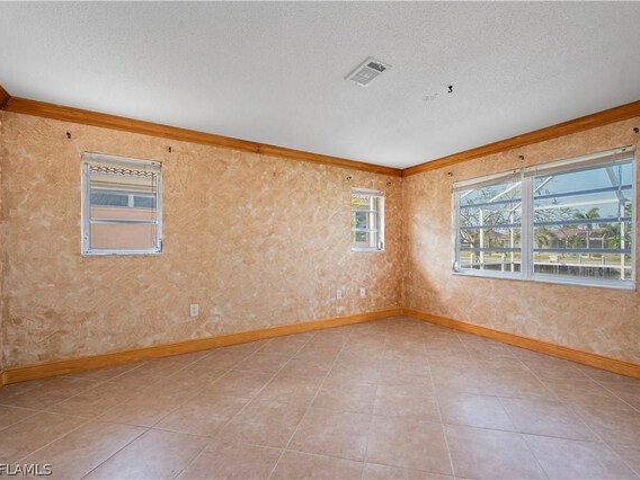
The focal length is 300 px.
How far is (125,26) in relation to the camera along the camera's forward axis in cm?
189

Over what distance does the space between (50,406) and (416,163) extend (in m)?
5.22

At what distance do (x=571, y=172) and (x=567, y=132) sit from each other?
1.51ft

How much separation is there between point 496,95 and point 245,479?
3.42 m

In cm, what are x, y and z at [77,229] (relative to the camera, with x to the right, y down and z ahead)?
(-244, -11, 309)

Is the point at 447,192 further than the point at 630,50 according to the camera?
Yes

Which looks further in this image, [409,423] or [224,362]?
[224,362]

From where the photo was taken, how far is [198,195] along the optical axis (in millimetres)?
3675

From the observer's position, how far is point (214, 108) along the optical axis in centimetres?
302

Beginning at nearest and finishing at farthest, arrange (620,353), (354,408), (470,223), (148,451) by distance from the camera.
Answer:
(148,451) → (354,408) → (620,353) → (470,223)

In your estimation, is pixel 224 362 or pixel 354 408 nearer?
pixel 354 408

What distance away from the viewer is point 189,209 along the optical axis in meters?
3.62

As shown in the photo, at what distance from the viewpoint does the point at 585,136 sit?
3.08 m

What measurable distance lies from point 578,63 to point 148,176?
415cm

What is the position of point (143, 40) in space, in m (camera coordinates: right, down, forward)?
(-1.16, -1.32, 2.00)

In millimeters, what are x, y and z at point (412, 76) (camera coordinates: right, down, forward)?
(746, -1305, 2323)

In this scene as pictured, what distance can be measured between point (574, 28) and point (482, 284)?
308 cm

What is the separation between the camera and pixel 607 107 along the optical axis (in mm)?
2810

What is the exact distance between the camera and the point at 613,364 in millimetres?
2815

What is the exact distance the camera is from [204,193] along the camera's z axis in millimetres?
3707

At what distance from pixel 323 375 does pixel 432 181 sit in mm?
3522

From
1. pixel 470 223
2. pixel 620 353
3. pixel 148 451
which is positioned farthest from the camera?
pixel 470 223

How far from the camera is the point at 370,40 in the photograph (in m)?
1.92
